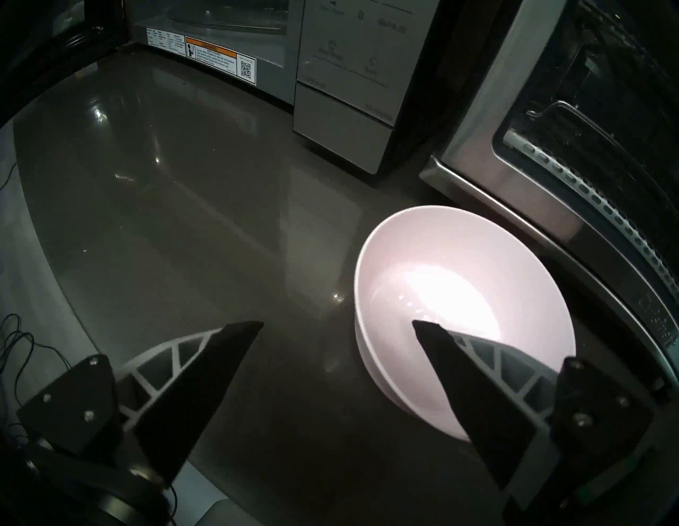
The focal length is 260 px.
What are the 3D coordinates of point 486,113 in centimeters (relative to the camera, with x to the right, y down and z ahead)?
(8.2, -7.8, 12.7)

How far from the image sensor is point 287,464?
4.09 inches

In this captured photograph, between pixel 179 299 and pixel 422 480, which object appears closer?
pixel 422 480

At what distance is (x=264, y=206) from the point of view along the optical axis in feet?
0.60

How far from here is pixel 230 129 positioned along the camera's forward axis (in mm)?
227

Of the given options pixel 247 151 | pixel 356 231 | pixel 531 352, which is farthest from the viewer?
pixel 247 151

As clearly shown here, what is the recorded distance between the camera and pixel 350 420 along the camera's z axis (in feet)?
0.39

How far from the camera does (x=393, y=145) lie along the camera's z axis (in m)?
0.18

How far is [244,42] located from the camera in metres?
0.24

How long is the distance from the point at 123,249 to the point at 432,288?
0.647 feet

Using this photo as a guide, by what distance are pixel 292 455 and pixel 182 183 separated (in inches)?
7.43

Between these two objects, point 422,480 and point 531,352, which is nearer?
point 422,480

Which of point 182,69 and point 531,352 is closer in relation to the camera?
point 531,352

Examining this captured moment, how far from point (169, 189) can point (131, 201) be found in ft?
0.09

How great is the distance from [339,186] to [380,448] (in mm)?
178

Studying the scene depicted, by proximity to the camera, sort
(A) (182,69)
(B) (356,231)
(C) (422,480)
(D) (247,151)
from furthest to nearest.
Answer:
(A) (182,69), (D) (247,151), (B) (356,231), (C) (422,480)

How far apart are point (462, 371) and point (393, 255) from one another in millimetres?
82

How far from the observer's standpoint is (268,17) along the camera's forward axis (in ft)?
0.94

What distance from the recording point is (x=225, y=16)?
0.29 metres

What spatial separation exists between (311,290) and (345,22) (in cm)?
16.3

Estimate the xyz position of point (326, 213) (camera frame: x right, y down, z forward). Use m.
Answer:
(-0.007, -0.033, 0.190)

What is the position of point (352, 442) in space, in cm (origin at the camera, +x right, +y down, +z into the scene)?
(0.8, 8.8, 11.3)

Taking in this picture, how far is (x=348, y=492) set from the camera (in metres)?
0.10
